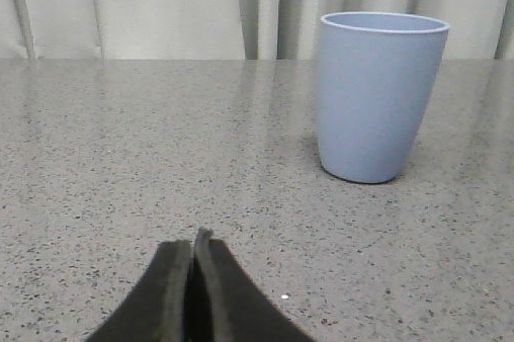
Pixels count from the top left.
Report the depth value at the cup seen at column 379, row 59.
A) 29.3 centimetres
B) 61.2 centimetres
A
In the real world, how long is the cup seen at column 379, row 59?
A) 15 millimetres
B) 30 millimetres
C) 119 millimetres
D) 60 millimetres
C
